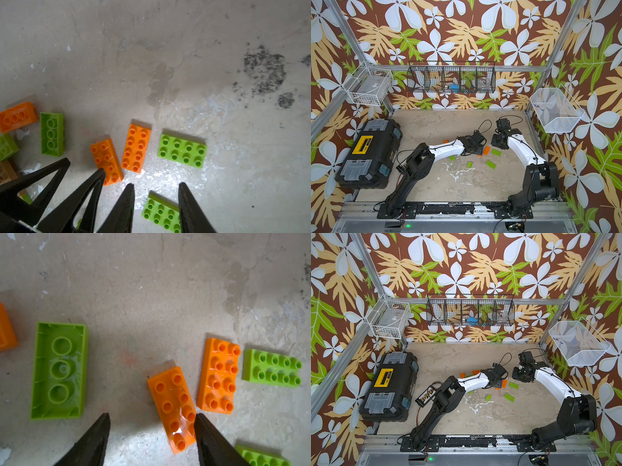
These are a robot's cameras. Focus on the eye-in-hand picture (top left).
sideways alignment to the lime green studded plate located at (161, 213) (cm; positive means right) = 0.8
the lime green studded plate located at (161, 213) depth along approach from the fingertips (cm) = 5.0
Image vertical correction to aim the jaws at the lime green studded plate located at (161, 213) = down
